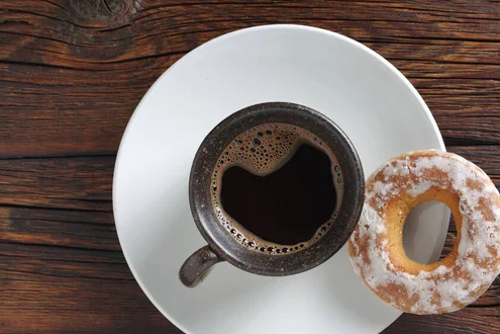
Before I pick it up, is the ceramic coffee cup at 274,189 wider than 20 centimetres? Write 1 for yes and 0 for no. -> 0
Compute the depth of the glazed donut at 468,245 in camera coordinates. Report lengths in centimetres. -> 42.5 centimetres.
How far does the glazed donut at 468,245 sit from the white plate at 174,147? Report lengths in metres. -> 0.146 metres.
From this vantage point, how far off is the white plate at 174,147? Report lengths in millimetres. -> 432 millimetres.
